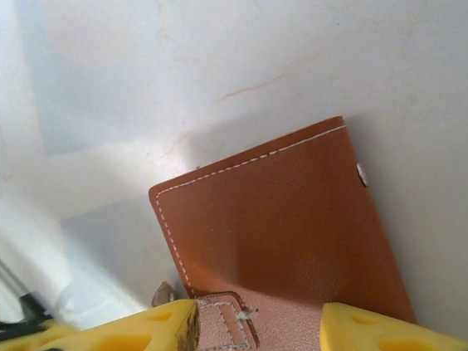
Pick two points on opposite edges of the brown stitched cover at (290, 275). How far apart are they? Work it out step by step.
Actual size ≈ 6.3 cm
Opposite edges: (243, 152), (319, 347)
Size in the image = √((319 − 243)² + (347 − 152)²) = 209 px
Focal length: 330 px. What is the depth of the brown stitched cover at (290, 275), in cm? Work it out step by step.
Depth = focal length × actual size / size in the image = 330 × 6.3 / 209 = 9.9 cm
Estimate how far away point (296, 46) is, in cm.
9.0
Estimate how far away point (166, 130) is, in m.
0.136
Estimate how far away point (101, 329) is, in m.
0.072
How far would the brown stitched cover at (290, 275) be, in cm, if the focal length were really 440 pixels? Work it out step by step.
Depth = focal length × actual size / size in the image = 440 × 6.3 / 209 = 13.3 cm
